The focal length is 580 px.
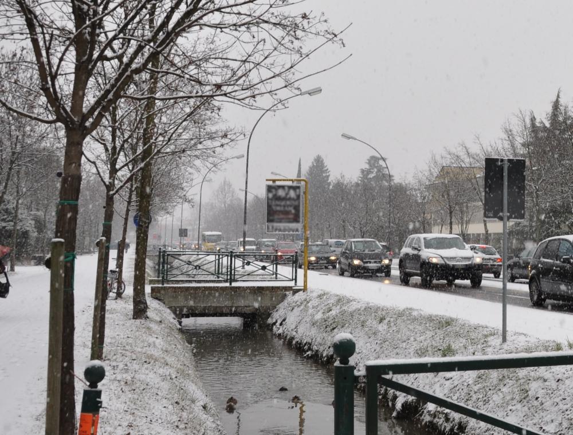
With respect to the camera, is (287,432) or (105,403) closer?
(105,403)

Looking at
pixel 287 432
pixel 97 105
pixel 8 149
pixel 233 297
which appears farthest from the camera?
pixel 8 149

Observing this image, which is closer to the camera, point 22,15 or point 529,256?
point 22,15

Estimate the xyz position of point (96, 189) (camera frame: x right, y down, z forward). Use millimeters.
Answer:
(-18644, -2700, 56594)

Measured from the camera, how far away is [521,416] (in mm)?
6656

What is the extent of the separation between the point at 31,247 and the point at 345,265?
77.1 feet

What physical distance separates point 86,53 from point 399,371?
11.2ft

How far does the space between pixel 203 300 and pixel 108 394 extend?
1134 centimetres

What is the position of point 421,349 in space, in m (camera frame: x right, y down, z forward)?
(2.39, 2.34, 10.20)

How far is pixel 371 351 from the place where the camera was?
11.7 metres

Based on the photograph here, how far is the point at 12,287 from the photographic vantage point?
740 inches

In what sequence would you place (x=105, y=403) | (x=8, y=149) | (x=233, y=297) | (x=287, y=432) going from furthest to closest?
1. (x=8, y=149)
2. (x=233, y=297)
3. (x=287, y=432)
4. (x=105, y=403)

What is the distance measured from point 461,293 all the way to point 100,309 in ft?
41.3

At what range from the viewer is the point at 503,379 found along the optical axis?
744 centimetres

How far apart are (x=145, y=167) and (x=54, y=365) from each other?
346 inches

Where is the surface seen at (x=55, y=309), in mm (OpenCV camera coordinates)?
(-1460, 582, 3641)

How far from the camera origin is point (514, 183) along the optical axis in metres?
8.68

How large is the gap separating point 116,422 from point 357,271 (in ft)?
71.5

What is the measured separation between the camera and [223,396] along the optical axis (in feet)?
34.2

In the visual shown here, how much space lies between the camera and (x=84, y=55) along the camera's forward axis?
4500 millimetres

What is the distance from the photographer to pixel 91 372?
10.4 ft

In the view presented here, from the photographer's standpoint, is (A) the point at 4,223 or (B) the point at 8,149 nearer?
(B) the point at 8,149

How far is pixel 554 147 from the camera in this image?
33.6 meters
